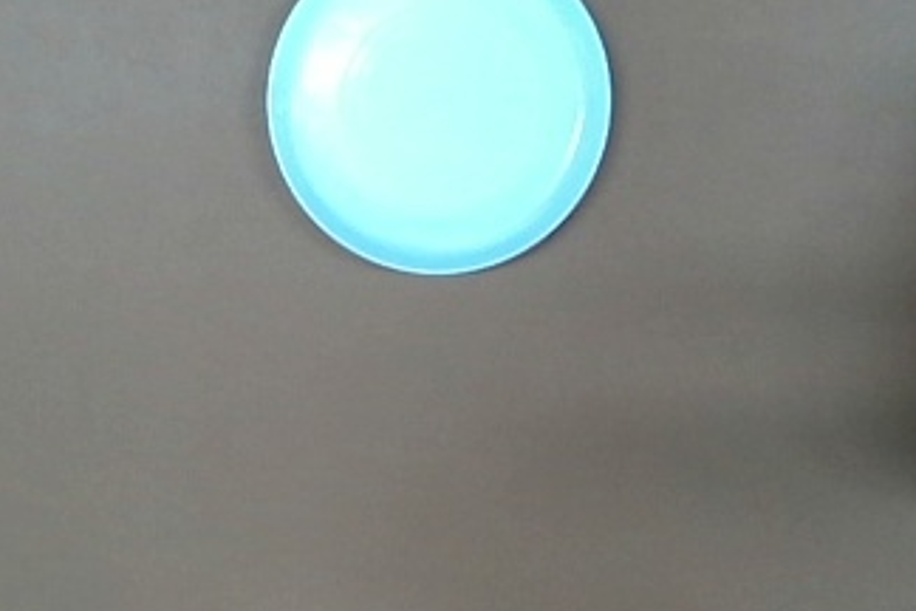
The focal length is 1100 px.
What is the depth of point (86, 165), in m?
0.62
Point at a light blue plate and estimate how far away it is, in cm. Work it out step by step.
Location: (439, 94)
Edges: (269, 100), (609, 100)
Apparent size = 609 - 269 = 340 px
True size ≈ 18.4 cm
Depth = focal length · true size / apparent size = 1100 · 18.4 / 340 = 59.5 cm
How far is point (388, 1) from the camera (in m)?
0.60
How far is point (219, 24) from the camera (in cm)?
61.0
